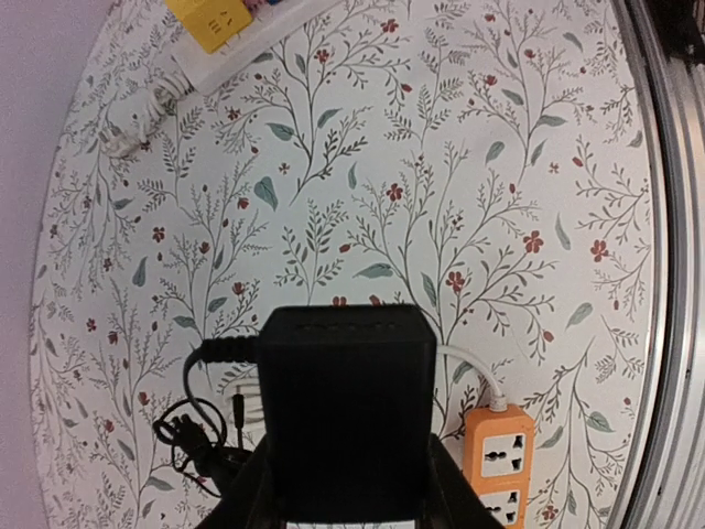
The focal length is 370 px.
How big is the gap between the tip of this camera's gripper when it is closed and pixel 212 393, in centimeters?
27.0

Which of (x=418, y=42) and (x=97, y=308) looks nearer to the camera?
(x=418, y=42)

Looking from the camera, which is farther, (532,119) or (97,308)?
(97,308)

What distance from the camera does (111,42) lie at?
1.336 feet

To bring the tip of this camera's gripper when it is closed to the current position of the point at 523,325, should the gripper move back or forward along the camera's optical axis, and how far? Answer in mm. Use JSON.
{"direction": "forward", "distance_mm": 185}

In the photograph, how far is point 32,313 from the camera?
38.0 cm

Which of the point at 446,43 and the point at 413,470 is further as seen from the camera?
the point at 446,43

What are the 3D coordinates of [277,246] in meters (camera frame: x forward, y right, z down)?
(0.322, -0.063, -0.011)

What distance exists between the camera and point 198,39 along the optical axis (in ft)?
0.991

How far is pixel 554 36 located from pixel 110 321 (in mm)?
554

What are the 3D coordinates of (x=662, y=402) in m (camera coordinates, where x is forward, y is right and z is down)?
(0.254, 0.299, 0.138)

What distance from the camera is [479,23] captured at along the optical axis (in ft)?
1.022

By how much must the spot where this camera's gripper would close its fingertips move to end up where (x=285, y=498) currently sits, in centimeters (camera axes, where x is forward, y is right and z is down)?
(-1.8, -1.5, 0.3)

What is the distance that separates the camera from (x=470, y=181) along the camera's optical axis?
0.298m

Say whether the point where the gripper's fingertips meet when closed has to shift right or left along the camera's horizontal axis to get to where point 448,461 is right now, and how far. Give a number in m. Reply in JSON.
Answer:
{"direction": "right", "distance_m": 0.025}

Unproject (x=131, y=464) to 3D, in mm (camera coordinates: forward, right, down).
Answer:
(329, -243, 230)

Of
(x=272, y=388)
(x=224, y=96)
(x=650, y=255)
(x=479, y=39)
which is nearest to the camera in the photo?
(x=272, y=388)

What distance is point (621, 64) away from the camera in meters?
0.280

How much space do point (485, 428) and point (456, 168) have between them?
0.208m

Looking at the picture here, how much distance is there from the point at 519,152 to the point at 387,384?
286mm

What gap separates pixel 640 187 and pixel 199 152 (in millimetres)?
426

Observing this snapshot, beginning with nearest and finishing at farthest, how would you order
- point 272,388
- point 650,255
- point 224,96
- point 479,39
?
point 272,388, point 650,255, point 479,39, point 224,96

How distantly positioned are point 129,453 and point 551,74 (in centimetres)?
58.8

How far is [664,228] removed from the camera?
0.267m

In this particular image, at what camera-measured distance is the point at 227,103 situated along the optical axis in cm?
35.0

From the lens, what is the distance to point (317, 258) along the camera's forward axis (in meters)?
0.314

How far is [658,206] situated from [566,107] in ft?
0.415
